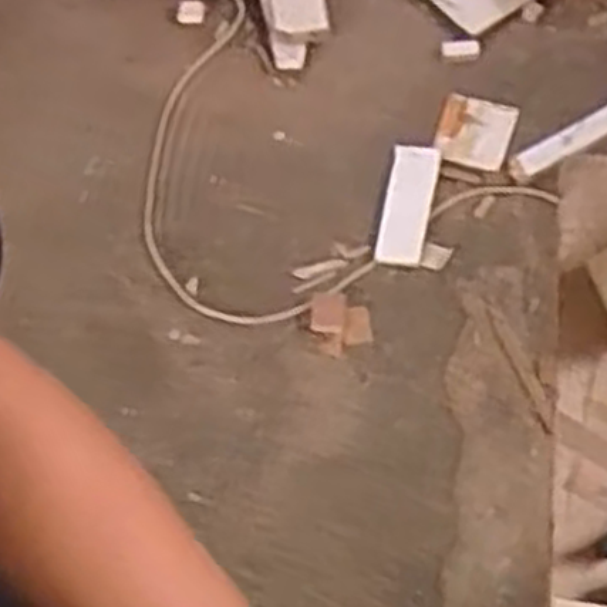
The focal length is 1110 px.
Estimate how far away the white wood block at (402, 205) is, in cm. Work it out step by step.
Opposite edges: (419, 145), (394, 266)
Physical size ≈ 19.5 cm
Size in the image = sqrt((419 - 394)^2 + (266 - 145)^2) = 124 px
Distance from the camera = focal length * physical size / size in the image = 1110 * 19.5 / 124 = 174.6 cm
